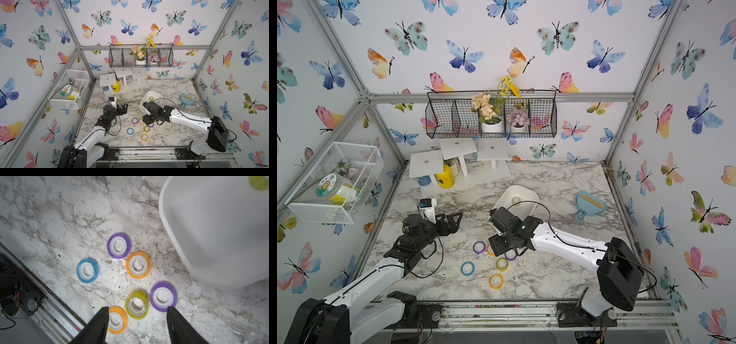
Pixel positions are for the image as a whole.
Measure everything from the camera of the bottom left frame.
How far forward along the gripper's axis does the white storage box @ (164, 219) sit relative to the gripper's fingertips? Approximately 0.076 m.
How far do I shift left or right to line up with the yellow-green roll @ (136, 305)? 0.002 m right.
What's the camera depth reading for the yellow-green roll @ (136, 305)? Approximately 0.208 m.
